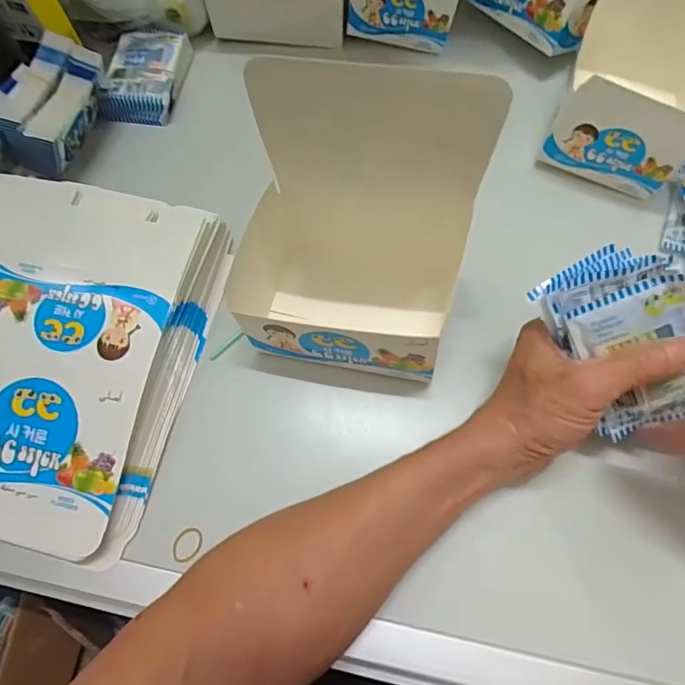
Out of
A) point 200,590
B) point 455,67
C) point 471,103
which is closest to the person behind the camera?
point 471,103

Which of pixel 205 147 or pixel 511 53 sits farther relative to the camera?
pixel 205 147

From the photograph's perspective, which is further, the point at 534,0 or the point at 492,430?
the point at 534,0

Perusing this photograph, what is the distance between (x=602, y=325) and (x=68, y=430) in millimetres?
351

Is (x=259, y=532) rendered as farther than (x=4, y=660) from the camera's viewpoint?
No

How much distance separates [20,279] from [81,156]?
0.171 metres

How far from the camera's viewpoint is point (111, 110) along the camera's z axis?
18.78 inches

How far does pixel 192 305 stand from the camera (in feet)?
1.236

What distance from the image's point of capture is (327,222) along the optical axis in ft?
1.228

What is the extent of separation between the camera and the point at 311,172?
33.1 cm

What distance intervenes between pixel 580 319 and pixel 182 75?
1.508ft

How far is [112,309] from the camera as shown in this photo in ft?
1.141

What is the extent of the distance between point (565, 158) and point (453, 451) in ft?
0.946

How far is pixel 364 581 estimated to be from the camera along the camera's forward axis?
0.268 m

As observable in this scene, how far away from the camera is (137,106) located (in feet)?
1.565

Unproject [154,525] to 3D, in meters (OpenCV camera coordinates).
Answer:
(-0.139, 0.136, 0.355)

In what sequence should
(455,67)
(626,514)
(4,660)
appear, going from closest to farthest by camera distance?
1. (626,514)
2. (455,67)
3. (4,660)

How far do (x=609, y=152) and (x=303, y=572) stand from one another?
0.397 m

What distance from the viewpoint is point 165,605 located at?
26.0 centimetres

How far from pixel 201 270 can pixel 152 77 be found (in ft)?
0.773

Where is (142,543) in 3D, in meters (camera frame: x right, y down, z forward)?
(-0.145, 0.145, 0.347)

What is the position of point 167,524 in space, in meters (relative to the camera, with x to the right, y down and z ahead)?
(-0.134, 0.139, 0.368)

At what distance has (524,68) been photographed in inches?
19.29
